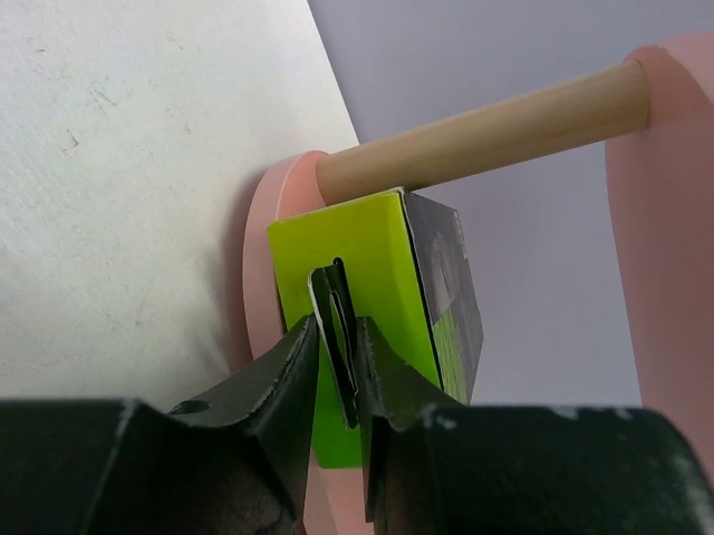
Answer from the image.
Seen from the camera, of point (158,225) and the wooden post at (480,134) the further one is the wooden post at (480,134).
The depth of the black-and-lime pack at (374,262) is 5.8 inches.
The camera sees point (243,153) at a depth of 8.6 inches.
The camera sees point (479,397) at a depth of 23.4 inches.
The camera is separated from point (688,107) by 5.7 inches.
Out of point (111,429) and point (330,146), the one further from the camera is point (330,146).
